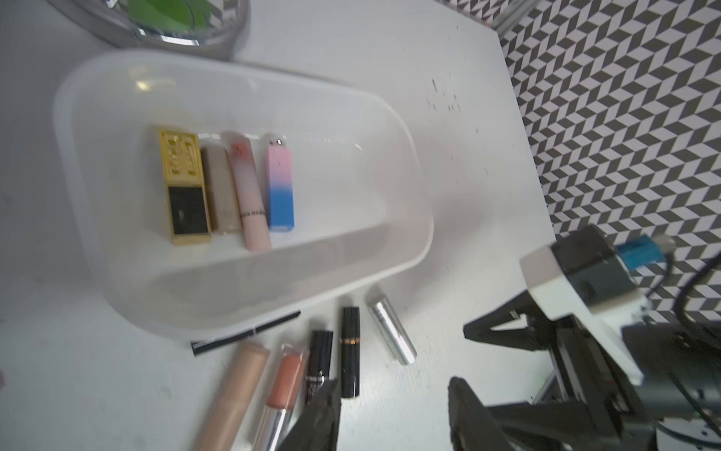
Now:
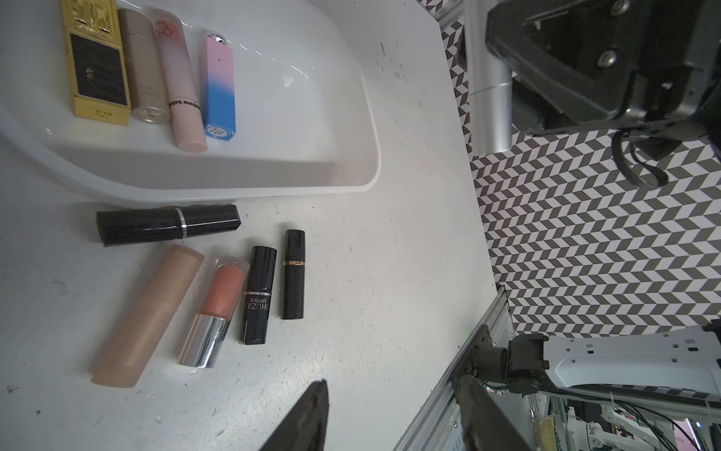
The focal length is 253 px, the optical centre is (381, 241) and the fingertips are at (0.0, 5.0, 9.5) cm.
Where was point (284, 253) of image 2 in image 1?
[340, 331]
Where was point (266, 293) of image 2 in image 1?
[324, 377]
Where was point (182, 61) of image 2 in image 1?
[250, 175]
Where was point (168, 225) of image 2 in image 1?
[242, 333]
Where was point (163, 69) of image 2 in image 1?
[235, 186]
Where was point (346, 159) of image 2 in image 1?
[398, 222]
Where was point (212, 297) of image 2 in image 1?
[277, 389]
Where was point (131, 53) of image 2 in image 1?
[211, 184]
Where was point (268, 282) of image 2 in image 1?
[325, 366]
